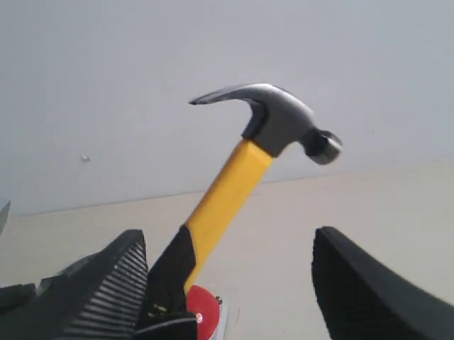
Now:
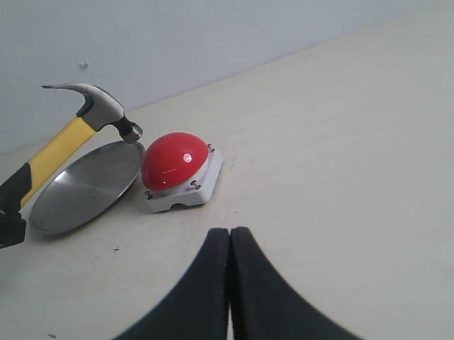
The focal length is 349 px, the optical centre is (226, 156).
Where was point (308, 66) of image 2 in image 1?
[305, 202]
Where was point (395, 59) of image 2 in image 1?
[385, 223]
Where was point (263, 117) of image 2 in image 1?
[265, 259]
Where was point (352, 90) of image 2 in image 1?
hidden
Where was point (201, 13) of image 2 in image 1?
[211, 137]
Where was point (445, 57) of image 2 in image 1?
[428, 237]
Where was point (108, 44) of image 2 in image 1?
[115, 146]
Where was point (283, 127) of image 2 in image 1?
[285, 281]
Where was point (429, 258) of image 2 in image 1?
out of view
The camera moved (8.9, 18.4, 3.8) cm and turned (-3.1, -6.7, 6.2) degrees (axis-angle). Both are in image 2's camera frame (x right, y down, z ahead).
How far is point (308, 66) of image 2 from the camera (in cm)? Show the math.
Same point in image 1: (305, 202)
Lens distortion: small
Without the rotation = (305, 202) rotated by (3.1, 6.7, -6.2) degrees = (352, 173)
Shift in y = 173 - 66 = 107 px
Pixels from centre = 173 - 156 = 17 px
Depth = (focal length × move down - pixels from centre × move ahead) / shift = (349 × 18.4 - 17 × 3.8) / 107 = (6421.6 - 64.6) / 107 = 6357 / 107 = 59.4 cm
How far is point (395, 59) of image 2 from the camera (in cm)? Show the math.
Same point in image 1: (385, 223)
Lens distortion: small
Without the rotation = (385, 223) rotated by (3.1, 6.7, -6.2) degrees = (442, 187)
Shift in y = 187 - 59 = 128 px
Pixels from centre = 187 - 156 = 31 px
Depth = (focal length × move down - pixels from centre × move ahead) / shift = (349 × 18.4 - 31 × 3.8) / 128 = (6421.6 - 117.8) / 128 = 6303.8 / 128 = 49.2 cm
